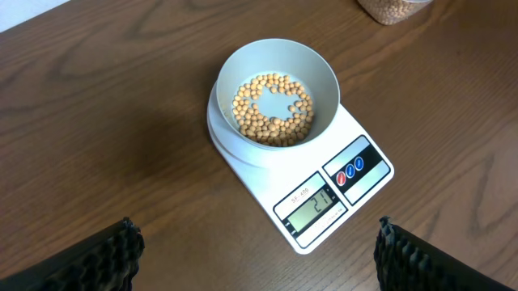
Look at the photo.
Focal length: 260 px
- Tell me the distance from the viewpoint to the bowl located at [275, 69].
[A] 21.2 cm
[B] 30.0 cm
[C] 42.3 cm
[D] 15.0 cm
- B
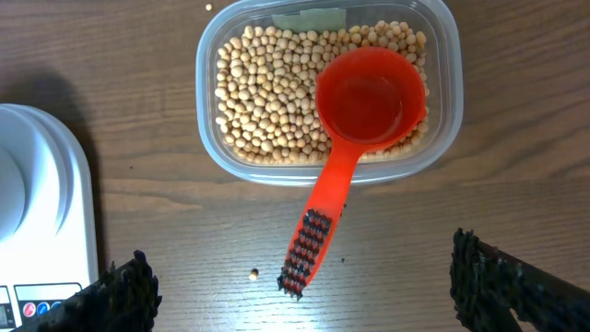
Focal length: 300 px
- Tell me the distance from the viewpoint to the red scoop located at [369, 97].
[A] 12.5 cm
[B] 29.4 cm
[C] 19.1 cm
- C
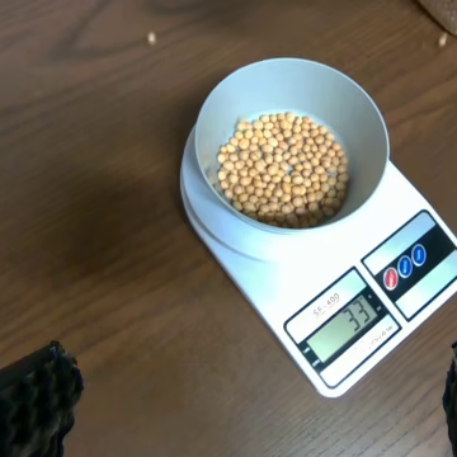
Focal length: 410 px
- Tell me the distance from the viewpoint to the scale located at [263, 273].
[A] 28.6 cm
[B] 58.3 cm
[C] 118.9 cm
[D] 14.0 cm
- A
